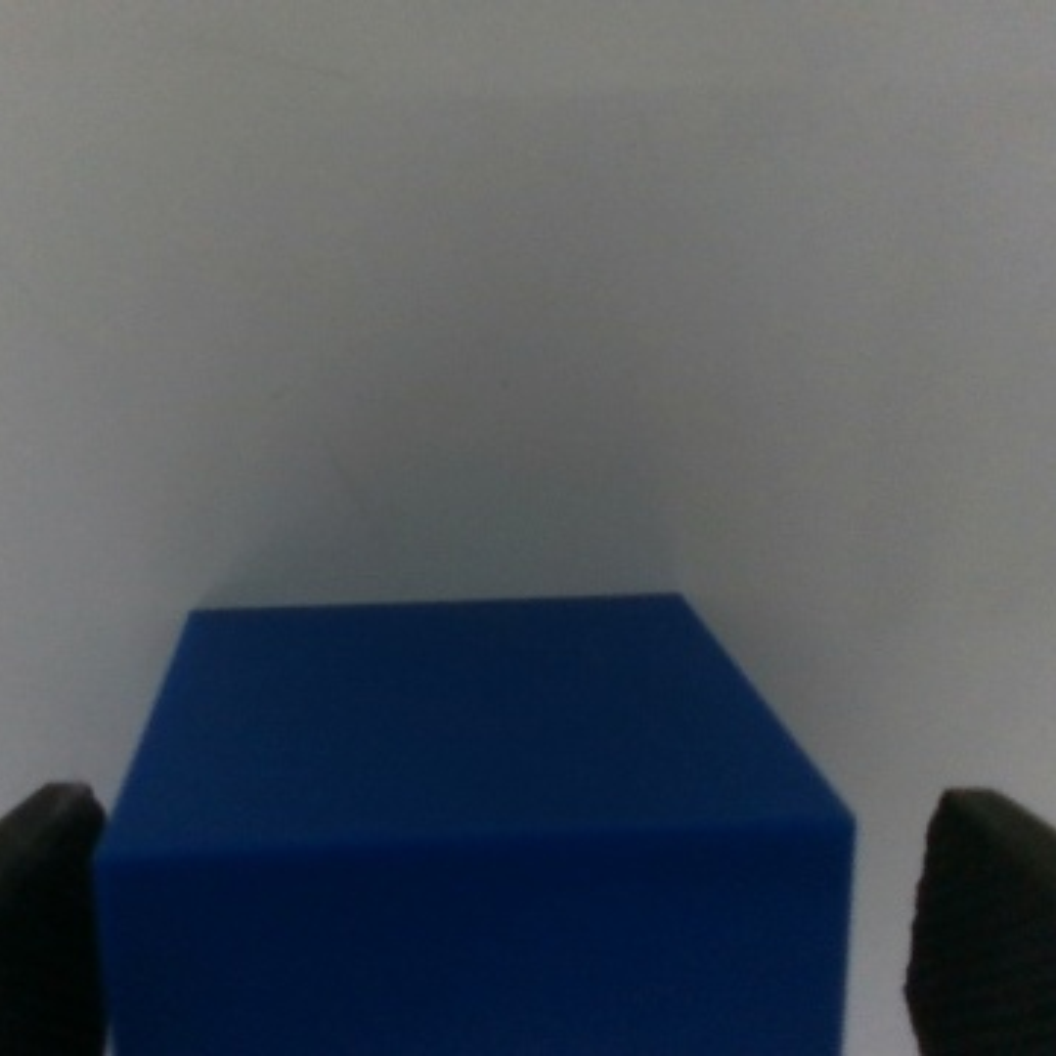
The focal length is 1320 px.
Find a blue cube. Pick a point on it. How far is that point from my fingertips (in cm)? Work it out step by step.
Where the fingertips would meet: pixel (523, 878), depth: about 11.9 cm
Blue cube: pixel (479, 840), depth: about 9.9 cm
Ahead = object depth - fingertip depth = 9.9 - 11.9 = -2.0 cm
Right of the fingertips: about -0.4 cm
Down from the fingertips: about -0.8 cm
Total distance = sqrt(ahead^2 + right^2 + down^2) = sqrt((-2.0)^2 + (-0.4)^2 + (-0.8)^2) = 2.2 cm
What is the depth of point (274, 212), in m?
0.137
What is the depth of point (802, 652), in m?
0.150
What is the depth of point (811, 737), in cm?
15.2
